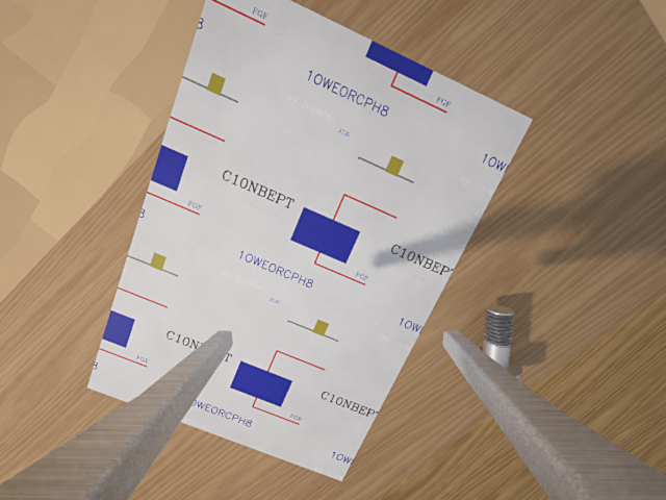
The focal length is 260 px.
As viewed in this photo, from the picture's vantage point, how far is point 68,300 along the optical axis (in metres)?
0.185

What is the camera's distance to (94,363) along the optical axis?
193 millimetres

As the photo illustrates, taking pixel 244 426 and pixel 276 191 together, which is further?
pixel 244 426

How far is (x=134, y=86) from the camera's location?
0.163m

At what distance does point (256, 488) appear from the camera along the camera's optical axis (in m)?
0.211

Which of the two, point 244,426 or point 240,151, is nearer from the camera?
point 240,151

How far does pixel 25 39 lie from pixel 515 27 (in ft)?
0.976

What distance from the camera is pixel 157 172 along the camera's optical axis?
6.66 inches

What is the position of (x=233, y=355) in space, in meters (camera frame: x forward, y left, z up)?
(0.191, 0.073, -0.078)

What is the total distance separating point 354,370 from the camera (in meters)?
0.193

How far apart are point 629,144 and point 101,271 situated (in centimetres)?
36.0

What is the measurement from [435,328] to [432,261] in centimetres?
4.9

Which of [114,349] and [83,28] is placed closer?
[83,28]

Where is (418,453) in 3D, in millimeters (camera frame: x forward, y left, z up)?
(205, -68, -161)

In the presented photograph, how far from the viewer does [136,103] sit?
16.5cm

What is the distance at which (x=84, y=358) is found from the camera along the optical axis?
19.2 centimetres

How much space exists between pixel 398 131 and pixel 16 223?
26.5 centimetres
